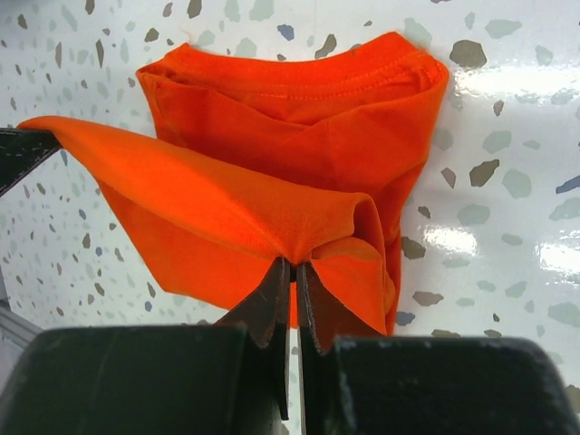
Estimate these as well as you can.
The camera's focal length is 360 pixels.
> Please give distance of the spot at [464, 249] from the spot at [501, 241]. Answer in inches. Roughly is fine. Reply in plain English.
The vector from the spot at [464, 249] to the spot at [501, 241] has a length of 1 inch.
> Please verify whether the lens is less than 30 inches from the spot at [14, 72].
yes
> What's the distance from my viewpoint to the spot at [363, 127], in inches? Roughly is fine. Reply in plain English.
In this image, the depth of the spot at [363, 127] is roughly 9 inches.
